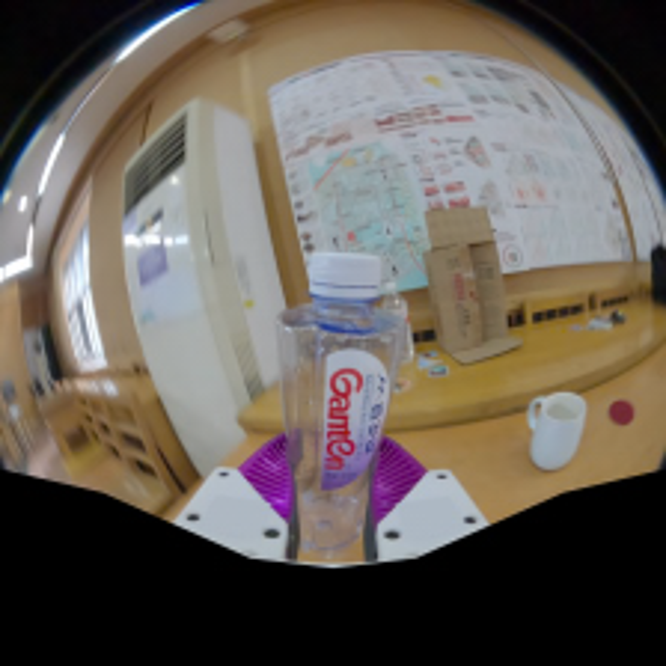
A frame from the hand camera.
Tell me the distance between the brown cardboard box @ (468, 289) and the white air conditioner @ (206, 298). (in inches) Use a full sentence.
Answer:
The brown cardboard box @ (468, 289) and the white air conditioner @ (206, 298) sit about 28.5 inches from each other.
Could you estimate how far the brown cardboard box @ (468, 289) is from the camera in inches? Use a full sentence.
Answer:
Measured from the camera, the brown cardboard box @ (468, 289) is 25.0 inches away.
